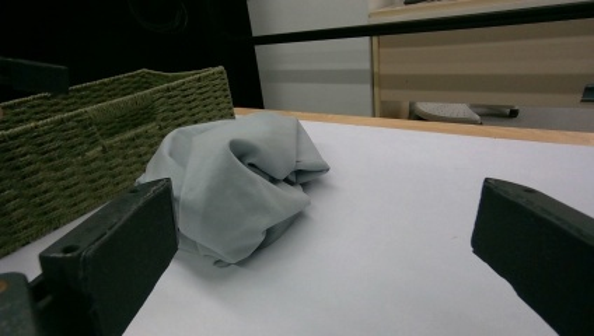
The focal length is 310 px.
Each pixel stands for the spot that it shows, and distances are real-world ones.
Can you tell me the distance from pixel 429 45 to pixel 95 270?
1.525 meters

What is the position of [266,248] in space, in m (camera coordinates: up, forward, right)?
(-0.074, 0.279, -0.027)

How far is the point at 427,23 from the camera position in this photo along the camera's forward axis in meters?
1.016

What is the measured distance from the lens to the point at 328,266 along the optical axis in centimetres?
24.8

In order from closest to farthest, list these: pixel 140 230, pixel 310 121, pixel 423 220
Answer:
1. pixel 140 230
2. pixel 423 220
3. pixel 310 121

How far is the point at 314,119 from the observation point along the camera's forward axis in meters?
0.622

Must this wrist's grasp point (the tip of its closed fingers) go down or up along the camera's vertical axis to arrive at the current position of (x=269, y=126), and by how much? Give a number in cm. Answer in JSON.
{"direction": "up", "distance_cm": 4.8}

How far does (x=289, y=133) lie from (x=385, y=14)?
4.257 feet

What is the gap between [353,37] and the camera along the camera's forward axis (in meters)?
1.187

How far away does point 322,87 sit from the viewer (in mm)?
1698

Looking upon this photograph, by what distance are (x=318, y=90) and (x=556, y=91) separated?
1.045 m

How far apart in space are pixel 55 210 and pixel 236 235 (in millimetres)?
257

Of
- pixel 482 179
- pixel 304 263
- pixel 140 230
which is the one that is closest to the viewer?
pixel 140 230

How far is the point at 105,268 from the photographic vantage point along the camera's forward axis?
63mm

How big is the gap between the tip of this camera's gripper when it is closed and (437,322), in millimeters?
148

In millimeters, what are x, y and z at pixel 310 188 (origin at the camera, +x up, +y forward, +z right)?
(-24, 359, 16)

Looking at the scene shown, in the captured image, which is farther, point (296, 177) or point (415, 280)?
point (296, 177)

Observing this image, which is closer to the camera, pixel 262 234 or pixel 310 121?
pixel 262 234

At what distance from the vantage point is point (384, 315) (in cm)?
20.4

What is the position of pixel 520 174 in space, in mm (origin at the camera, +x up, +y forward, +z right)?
(-7, 323, 239)

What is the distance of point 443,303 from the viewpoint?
0.673 ft

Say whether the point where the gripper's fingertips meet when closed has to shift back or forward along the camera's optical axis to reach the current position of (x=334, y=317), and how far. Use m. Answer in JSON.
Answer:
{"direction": "forward", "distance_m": 0.096}

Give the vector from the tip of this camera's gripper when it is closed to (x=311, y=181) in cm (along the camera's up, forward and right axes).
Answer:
(-1.0, 26.1, 1.0)

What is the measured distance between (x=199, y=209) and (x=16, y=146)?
9.34 inches

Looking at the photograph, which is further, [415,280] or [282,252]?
[282,252]

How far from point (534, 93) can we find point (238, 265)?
1.394 metres

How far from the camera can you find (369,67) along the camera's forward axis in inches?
59.70
